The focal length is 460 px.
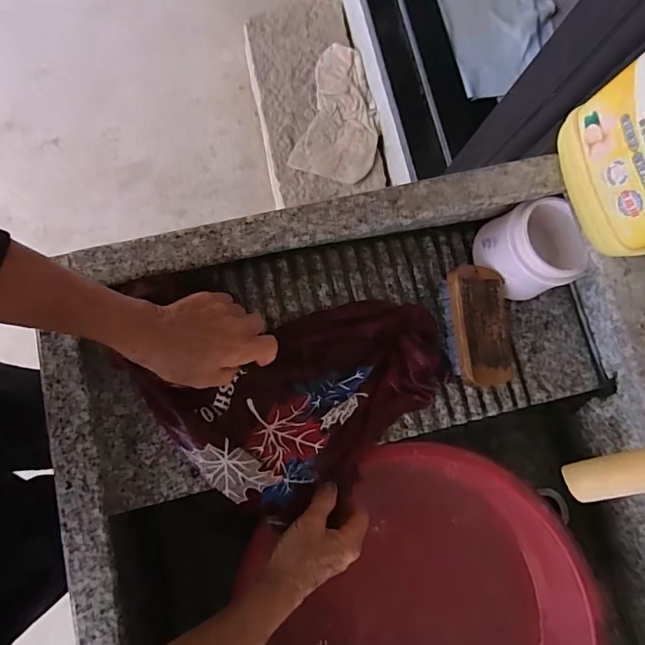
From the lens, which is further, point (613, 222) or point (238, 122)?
point (238, 122)

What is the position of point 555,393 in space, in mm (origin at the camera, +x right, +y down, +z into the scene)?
(256, 79, 554)

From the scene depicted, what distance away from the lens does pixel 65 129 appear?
120.5 cm

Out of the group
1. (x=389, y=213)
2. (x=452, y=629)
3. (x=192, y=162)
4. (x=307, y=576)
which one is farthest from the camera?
(x=192, y=162)

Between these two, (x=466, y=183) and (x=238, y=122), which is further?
(x=238, y=122)

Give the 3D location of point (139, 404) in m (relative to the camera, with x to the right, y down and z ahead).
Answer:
(-0.178, 0.077, 0.424)

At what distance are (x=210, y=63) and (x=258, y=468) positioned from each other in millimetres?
1289

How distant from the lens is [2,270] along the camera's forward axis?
0.993ft

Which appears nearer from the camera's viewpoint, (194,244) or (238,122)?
(194,244)

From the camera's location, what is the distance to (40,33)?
50.60 inches

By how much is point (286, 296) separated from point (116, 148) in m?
1.008

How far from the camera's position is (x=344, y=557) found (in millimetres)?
422

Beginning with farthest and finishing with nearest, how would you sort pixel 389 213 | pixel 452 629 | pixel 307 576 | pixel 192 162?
1. pixel 192 162
2. pixel 452 629
3. pixel 389 213
4. pixel 307 576

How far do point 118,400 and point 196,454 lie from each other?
0.090m

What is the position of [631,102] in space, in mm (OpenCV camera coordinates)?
(240, -175, 391)

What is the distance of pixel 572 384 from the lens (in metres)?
0.565

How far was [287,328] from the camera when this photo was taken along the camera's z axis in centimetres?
47.3

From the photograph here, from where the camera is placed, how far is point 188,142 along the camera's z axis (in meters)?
1.243

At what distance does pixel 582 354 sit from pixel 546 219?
0.536 feet

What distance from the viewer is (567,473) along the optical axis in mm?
305

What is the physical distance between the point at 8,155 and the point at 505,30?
1.324 meters

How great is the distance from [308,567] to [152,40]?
1.441 metres

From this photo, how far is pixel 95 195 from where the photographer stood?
1191 mm
